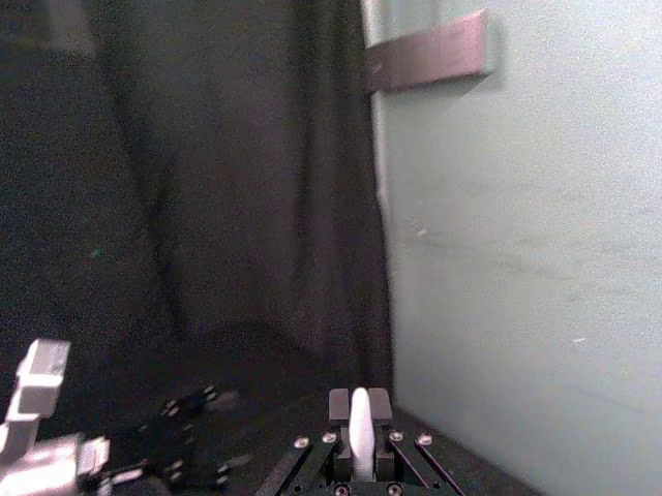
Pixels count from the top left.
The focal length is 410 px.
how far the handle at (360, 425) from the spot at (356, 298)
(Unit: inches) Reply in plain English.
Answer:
My estimate is 33.2 inches.
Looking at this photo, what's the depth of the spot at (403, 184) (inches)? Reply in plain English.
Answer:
It's roughly 34.9 inches from the lens.
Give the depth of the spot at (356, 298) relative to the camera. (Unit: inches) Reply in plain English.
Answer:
It's about 38.5 inches away.
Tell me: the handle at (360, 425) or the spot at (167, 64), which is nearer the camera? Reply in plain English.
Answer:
The handle at (360, 425) is the nearer one.
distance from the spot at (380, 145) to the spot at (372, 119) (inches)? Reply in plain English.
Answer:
Approximately 2.3 inches.
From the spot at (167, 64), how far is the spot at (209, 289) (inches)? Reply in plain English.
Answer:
Looks like 17.7 inches.
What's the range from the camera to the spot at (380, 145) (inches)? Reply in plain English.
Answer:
Close to 35.5 inches.
